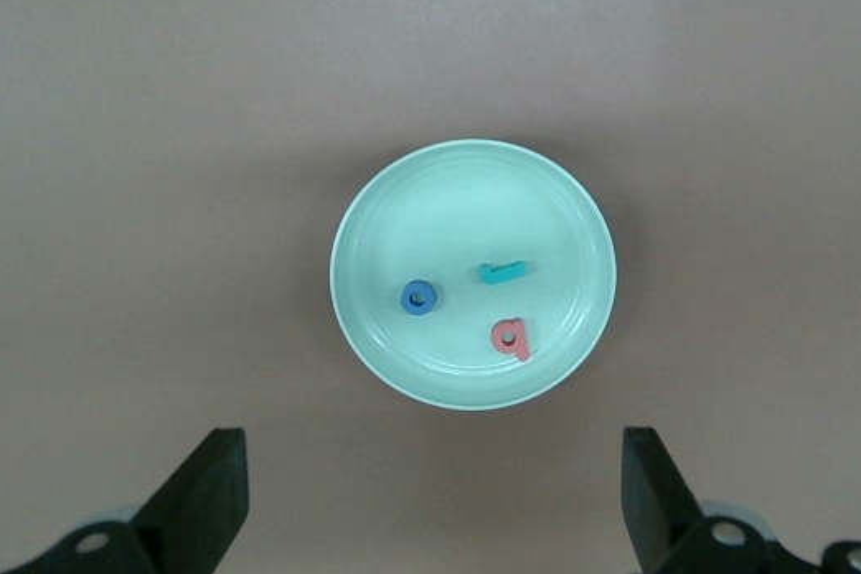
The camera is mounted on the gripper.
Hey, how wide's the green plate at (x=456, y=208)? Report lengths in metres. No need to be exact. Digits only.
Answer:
0.20
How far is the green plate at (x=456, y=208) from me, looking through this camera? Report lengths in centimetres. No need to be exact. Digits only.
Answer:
45
